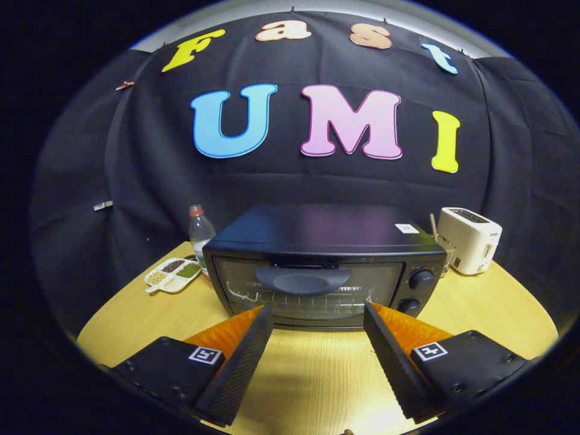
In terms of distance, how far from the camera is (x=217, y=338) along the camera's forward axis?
0.090 m

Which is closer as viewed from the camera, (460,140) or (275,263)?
(275,263)

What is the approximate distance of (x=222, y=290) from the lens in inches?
10.03

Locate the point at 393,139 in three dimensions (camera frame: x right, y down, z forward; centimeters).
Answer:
(34.6, -31.8, 57.2)

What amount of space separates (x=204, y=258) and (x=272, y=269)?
0.313ft

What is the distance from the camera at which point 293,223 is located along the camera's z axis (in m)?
0.309

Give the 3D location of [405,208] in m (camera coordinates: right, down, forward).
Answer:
(0.418, -0.044, 0.637)

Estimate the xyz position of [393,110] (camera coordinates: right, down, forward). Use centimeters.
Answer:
(35.0, -45.0, 53.9)

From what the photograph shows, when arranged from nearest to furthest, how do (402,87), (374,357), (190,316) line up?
(374,357) < (190,316) < (402,87)

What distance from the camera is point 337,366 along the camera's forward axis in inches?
7.74

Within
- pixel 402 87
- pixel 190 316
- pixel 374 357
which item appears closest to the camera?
pixel 374 357

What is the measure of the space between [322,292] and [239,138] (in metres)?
0.609

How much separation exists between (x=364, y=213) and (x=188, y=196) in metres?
0.622

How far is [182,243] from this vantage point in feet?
2.407

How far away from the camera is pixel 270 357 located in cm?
22.4

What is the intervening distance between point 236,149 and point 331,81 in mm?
435

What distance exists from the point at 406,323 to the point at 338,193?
58.2 centimetres

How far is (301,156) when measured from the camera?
61.5 centimetres

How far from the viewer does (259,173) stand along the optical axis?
0.640m

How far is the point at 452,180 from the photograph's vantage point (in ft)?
1.933

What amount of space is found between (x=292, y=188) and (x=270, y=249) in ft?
1.481

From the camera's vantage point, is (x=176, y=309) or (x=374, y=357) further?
(x=176, y=309)

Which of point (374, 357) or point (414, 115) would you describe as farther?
point (414, 115)
